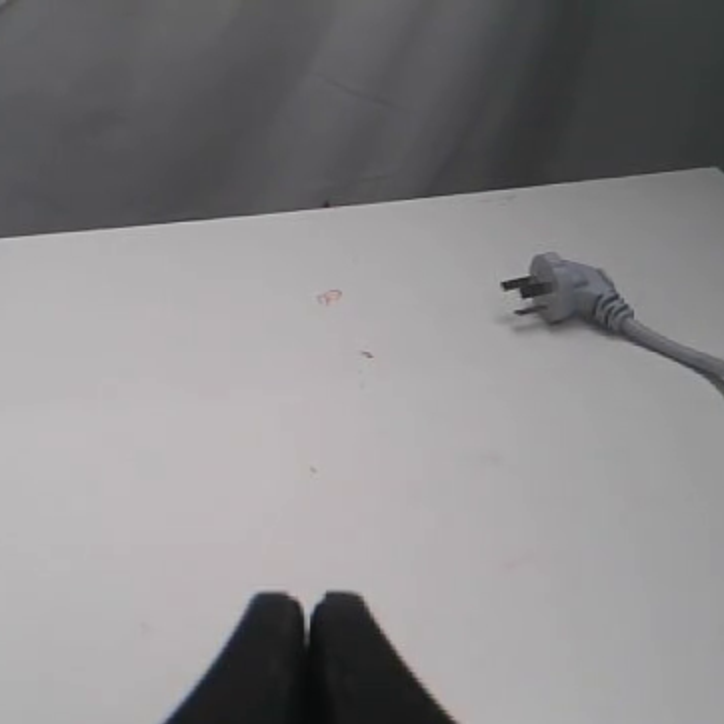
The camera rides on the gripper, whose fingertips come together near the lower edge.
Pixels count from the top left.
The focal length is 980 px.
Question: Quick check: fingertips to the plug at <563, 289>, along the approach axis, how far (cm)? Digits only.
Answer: 39.7

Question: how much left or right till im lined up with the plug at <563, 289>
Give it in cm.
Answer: right by 14.1

